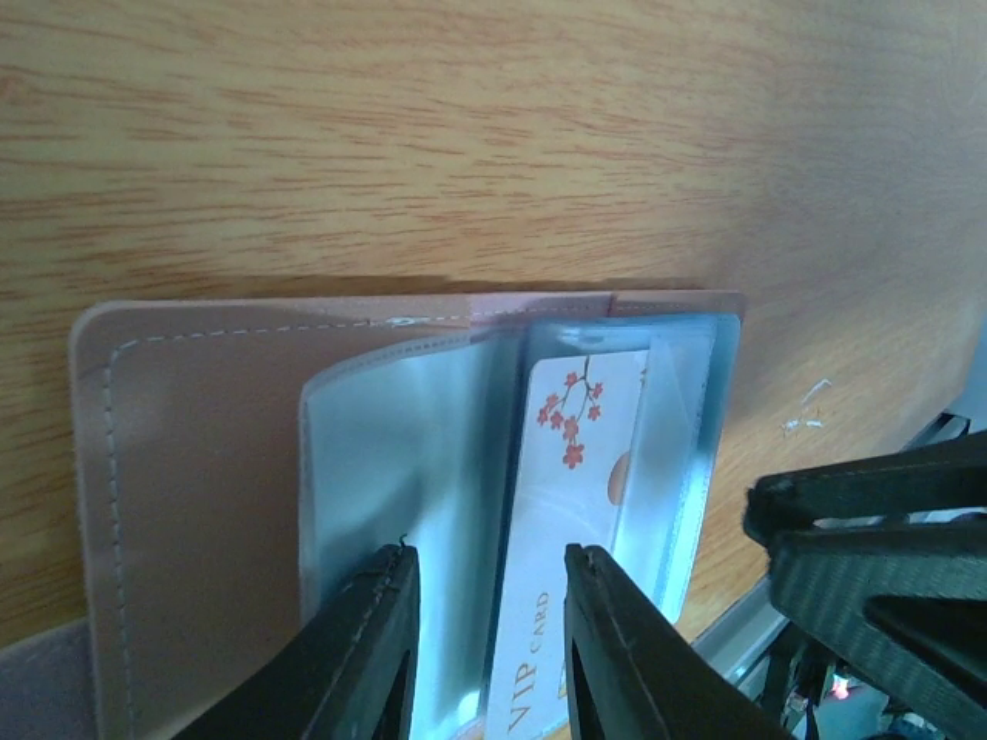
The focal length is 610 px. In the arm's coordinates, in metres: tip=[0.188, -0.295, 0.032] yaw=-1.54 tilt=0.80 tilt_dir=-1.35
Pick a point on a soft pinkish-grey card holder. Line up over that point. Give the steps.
Soft pinkish-grey card holder: at (187, 389)
Going straight down, the gripper lands at: (424, 534)
Offset right in the picture ~ -0.033 m
Offset up in the picture ~ 0.035 m
Picture right, in the arm's axes = (cos(yaw), sin(yaw)) = (cos(-1.54), sin(-1.54)) = (0.031, -1.000)
Picture up, in the arm's axes = (-sin(yaw), cos(yaw)) = (1.000, 0.031)
Move = offset right * picture right + offset up * picture up = -0.033 * (0.031, -1.000) + 0.035 * (1.000, 0.031) = (0.034, 0.034) m
New position = tip + move = (0.188, -0.295) + (0.034, 0.034) = (0.222, -0.261) m
Length of the move = sqrt(0.034**2 + 0.034**2) = 0.048 m
Already lined up (within 0.02 m)? 0.048 >= 0.02, so no
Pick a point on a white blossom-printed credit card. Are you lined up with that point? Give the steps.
White blossom-printed credit card: at (580, 409)
Going straight down, the gripper lands at: (424, 534)
Offset right in the picture ~ 0.032 m
Offset up in the picture ~ 0.018 m
Picture right, in the arm's axes = (cos(yaw), sin(yaw)) = (cos(-1.54), sin(-1.54)) = (0.031, -1.000)
Picture up, in the arm's axes = (-sin(yaw), cos(yaw)) = (1.000, 0.031)
Move = offset right * picture right + offset up * picture up = 0.032 * (0.031, -1.000) + 0.018 * (1.000, 0.031) = (0.019, -0.031) m
New position = tip + move = (0.188, -0.295) + (0.019, -0.031) = (0.207, -0.326) m
Length of the move = sqrt(0.019**2 + (-0.031)**2) = 0.036 m
Lined up (within 0.02 m)? 0.036 >= 0.02, so no
